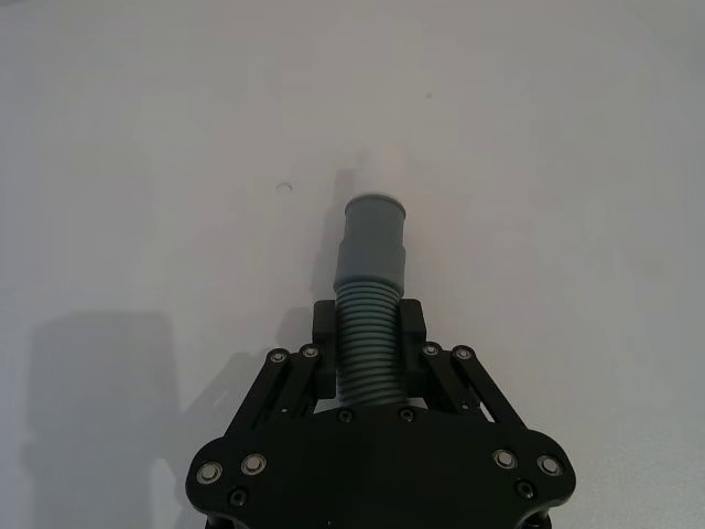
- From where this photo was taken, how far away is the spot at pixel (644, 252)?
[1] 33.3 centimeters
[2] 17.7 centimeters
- 2
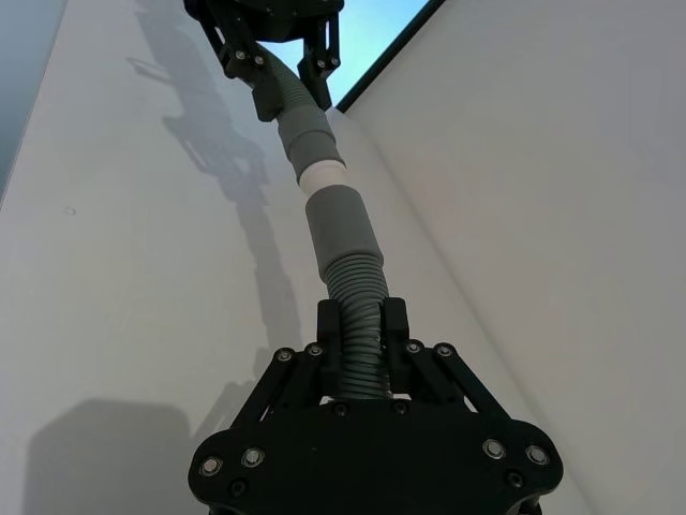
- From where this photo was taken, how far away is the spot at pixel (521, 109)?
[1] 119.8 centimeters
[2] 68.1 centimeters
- 2
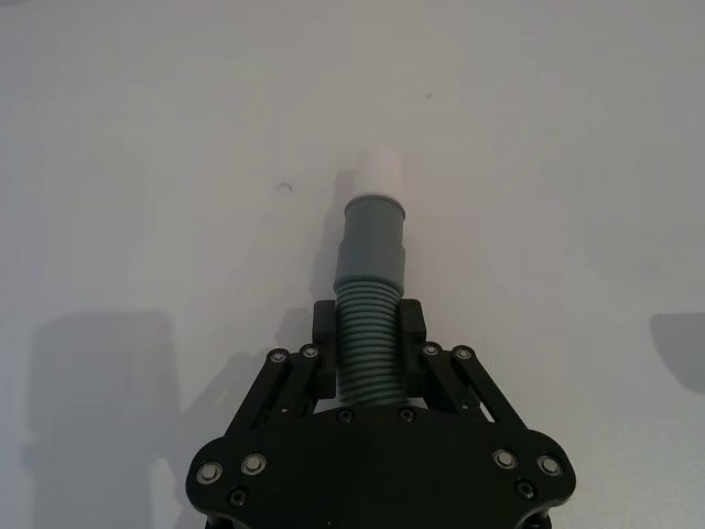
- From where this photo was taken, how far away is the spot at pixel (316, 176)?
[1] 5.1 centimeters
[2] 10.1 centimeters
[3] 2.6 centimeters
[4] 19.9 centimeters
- 4
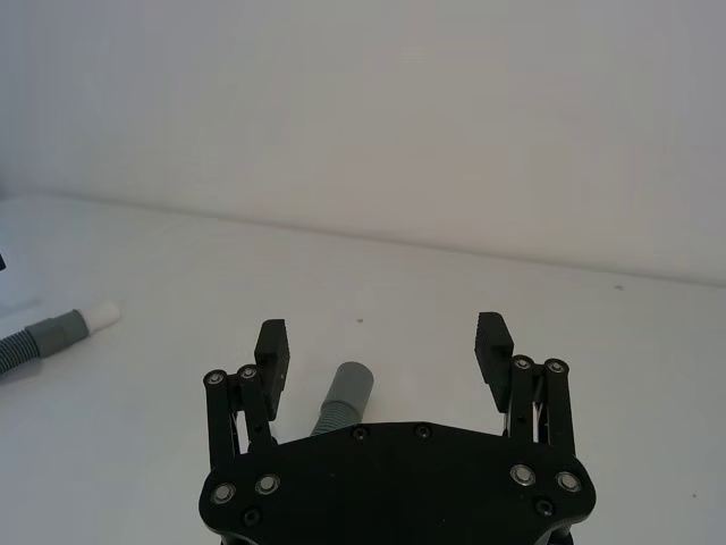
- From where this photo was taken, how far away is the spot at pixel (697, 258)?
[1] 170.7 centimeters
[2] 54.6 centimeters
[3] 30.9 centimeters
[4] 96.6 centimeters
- 2
